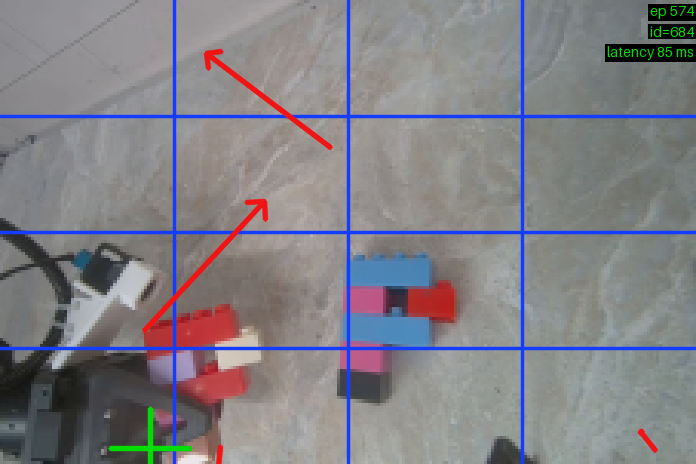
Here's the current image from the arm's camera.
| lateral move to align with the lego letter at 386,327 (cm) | right: 4.4 |
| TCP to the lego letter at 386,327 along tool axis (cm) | 13.1 |
